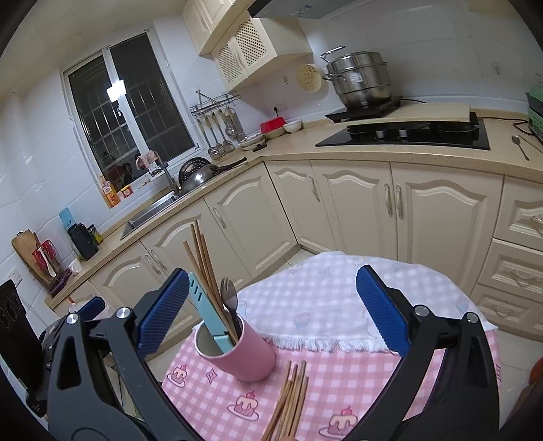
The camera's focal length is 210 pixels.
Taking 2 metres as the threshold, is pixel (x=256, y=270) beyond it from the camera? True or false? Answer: false
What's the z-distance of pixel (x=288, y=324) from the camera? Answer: Estimated at 32.4 centimetres.
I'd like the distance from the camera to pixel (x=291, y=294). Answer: Approximately 38.2 centimetres.
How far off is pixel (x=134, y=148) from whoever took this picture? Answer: It's roughly 135.7 centimetres from the lens.
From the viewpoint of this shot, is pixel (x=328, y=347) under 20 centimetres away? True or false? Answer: false
